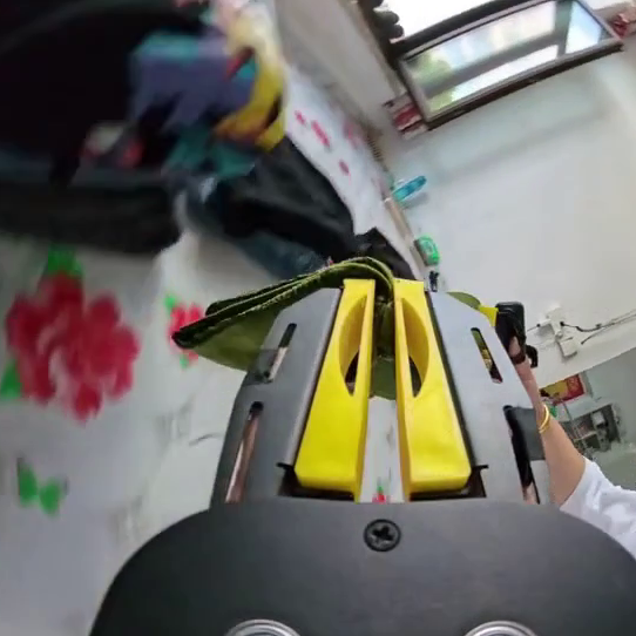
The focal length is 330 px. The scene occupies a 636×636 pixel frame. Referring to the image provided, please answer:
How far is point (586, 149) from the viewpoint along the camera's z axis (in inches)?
59.22

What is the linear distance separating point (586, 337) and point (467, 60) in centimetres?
206.9

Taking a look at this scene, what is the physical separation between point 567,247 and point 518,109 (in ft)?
3.399

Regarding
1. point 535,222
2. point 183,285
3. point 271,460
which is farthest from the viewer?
point 535,222

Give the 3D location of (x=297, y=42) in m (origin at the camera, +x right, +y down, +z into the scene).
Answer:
(-0.182, -1.397, 1.353)

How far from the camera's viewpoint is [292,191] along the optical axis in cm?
63.9

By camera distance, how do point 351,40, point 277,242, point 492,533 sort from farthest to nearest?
point 351,40 > point 277,242 > point 492,533

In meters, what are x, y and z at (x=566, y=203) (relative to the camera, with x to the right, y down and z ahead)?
(1.580, -0.724, 1.638)

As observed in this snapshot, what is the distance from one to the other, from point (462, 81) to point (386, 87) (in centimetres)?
55.7

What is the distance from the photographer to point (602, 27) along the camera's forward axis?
0.991 meters

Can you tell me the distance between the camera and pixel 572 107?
1494mm

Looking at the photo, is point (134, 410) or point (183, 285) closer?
point (134, 410)

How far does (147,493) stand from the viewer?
34.0 cm

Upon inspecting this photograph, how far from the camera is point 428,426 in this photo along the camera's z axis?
0.071 m

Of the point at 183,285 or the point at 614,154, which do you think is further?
the point at 614,154

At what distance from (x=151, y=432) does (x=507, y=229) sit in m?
2.177

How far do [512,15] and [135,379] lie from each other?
2.649 m

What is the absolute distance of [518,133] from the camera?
1.723 meters

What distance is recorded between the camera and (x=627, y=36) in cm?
110.2

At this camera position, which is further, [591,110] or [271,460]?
[591,110]

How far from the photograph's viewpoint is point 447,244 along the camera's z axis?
2.069 m

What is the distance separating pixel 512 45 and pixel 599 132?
86.7 cm

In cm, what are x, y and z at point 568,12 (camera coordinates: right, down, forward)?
(157.1, -206.0, 114.2)
